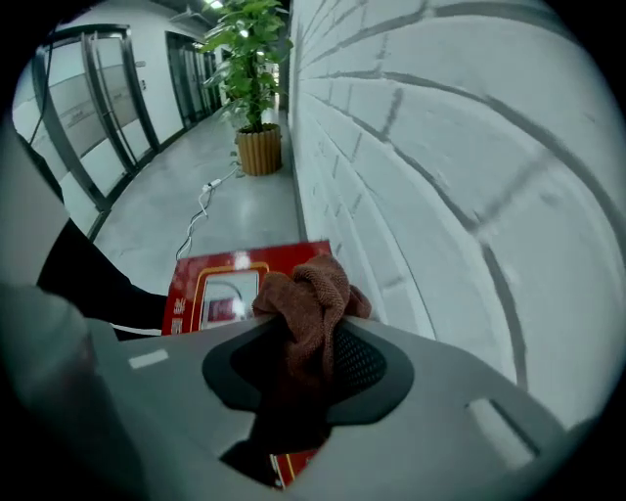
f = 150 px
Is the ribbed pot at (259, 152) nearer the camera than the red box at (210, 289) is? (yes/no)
No
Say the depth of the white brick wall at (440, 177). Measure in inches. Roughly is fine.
3 inches
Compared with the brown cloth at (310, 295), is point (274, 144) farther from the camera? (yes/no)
Yes
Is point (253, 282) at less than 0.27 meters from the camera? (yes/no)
Yes
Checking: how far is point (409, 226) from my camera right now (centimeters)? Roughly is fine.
11 centimeters
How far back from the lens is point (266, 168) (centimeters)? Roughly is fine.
113 centimeters
